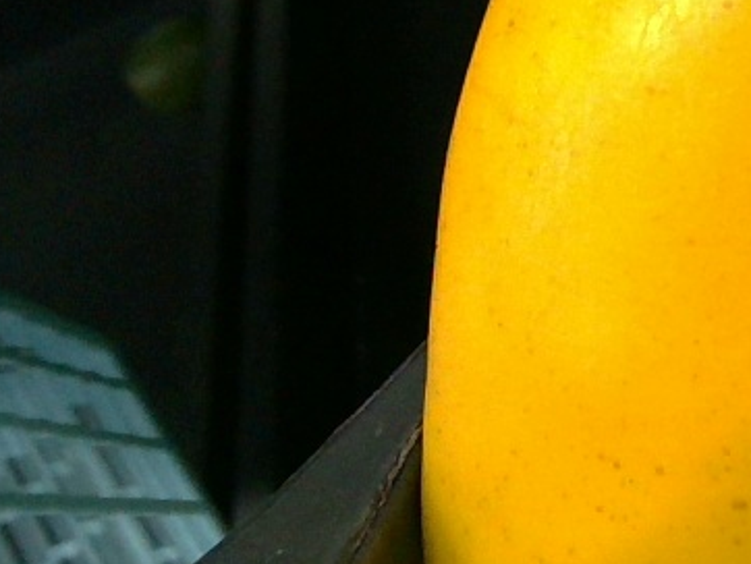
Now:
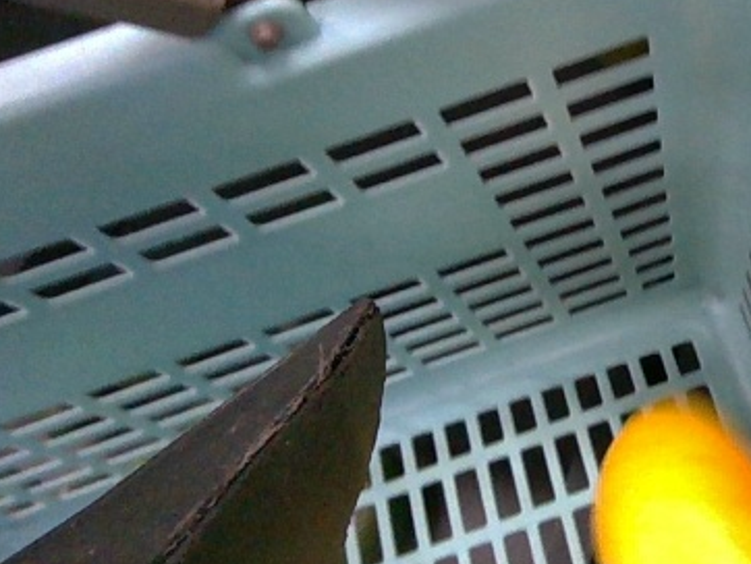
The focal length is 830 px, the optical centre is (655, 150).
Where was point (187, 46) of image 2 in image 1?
out of view
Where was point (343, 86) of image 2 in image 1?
out of view
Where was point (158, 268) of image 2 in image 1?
out of view
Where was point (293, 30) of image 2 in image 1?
out of view
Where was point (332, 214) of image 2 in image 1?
out of view
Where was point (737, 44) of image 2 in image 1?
out of view
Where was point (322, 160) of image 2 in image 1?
out of view
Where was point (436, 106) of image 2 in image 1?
out of view
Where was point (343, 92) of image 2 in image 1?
out of view
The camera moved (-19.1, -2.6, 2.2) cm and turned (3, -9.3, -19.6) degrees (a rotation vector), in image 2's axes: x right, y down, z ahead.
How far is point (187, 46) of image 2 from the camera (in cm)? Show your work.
In image 1: out of view, so can't triangulate
Estimated depth ≈ 17.5 cm
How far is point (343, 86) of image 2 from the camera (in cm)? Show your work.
In image 1: out of view, so can't triangulate
Estimated depth ≈ 19.1 cm
